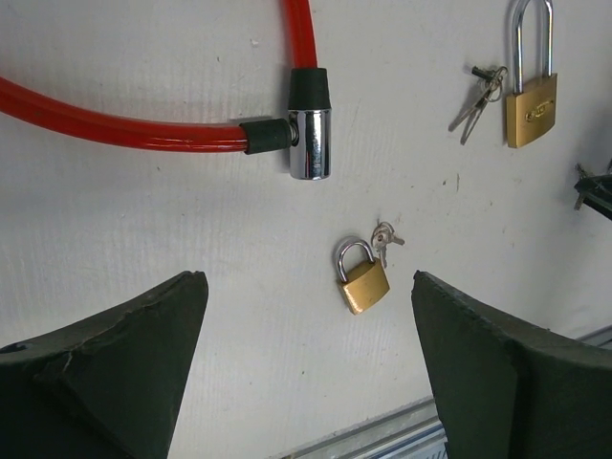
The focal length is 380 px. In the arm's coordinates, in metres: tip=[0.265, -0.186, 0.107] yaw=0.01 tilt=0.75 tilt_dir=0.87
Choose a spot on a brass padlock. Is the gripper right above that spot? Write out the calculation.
Brass padlock: at (364, 286)
Spot straight below the gripper: (228, 220)
Offset right in the image ≈ 0.096 m
Offset up in the image ≈ -0.063 m
Image right, in the arm's axes = (cos(yaw), sin(yaw)) = (cos(0.01), sin(0.01)) = (1.000, 0.010)
Image up, in the arm's axes = (-sin(yaw), cos(yaw)) = (-0.010, 1.000)
Move = offset right × image right + offset up × image up = 0.096 × (1.000, 0.010) + (-0.063) × (-0.010, 1.000) = (0.097, -0.062) m
Target = tip + move = (0.265, -0.186) + (0.097, -0.062) = (0.362, -0.248) m
Distance to move = √(0.097² + (-0.062)²) = 0.115 m
Lined up (within 0.02 m)? 0.115 ≥ 0.02, so no
